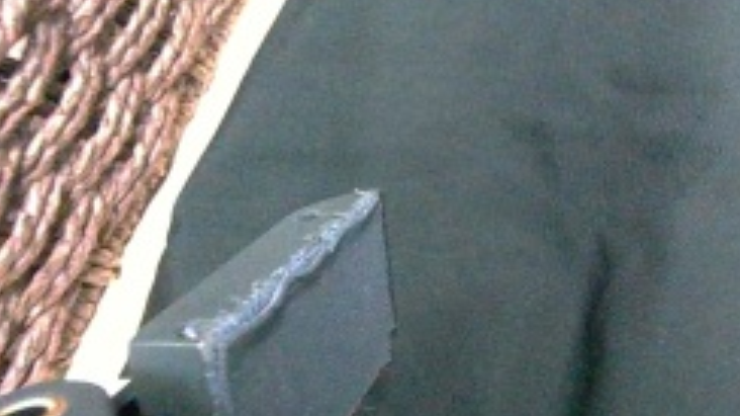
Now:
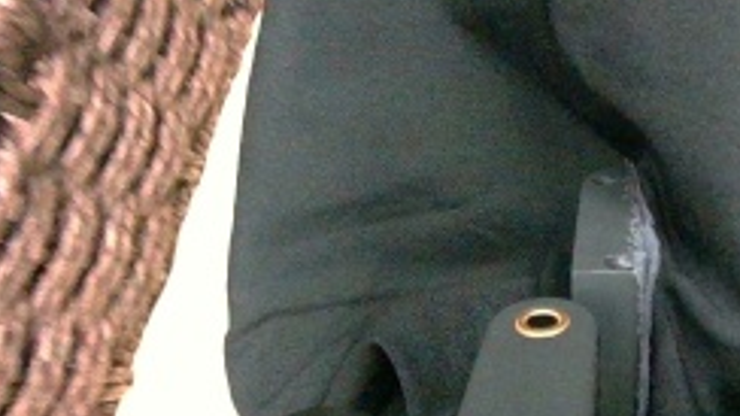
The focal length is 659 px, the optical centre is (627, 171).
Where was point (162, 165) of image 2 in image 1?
[172, 52]
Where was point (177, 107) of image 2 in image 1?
[192, 0]
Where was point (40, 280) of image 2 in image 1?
[37, 130]
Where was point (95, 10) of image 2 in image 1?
out of view
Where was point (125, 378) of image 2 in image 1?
[112, 265]
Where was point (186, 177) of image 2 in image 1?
[195, 74]
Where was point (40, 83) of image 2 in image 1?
out of view
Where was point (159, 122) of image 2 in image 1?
[172, 9]
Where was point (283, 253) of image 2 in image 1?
[278, 134]
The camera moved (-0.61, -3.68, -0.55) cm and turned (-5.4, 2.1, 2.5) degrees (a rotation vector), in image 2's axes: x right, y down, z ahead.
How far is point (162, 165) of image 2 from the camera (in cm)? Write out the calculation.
Match in image 1: (172, 52)
Lens distortion: small
Without the rotation = (172, 52) rotated by (5.4, -2.1, -2.5) degrees = (119, 4)
Shift in y = 4 − 165 = -161 px
Pixels from centre = 4 − 171 = -167 px
Depth = (focal length × move down − pixels from centre × move ahead) ÷ shift = (659 × (-3.68) − (-167) × (-0.55)) ÷ (-161) = (-2425.12 − 91.85) ÷ (-161) = -2516.97 ÷ (-161) = 15.6 cm
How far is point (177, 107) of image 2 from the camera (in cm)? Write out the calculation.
Match in image 1: (192, 0)
Lens distortion: small
Without the rotation = (192, 0) rotated by (5.4, -2.1, -2.5) degrees = (134, -53)
Shift in y = -53 − 107 = -160 px
Pixels from centre = -53 − 171 = -224 px
Depth = (focal length × move down − pixels from centre × move ahead) ÷ shift = (659 × (-3.68) − (-224) × (-0.55)) ÷ (-160) = (-2425.12 − 123.2) ÷ (-160) = -2548.32 ÷ (-160) = 15.9 cm
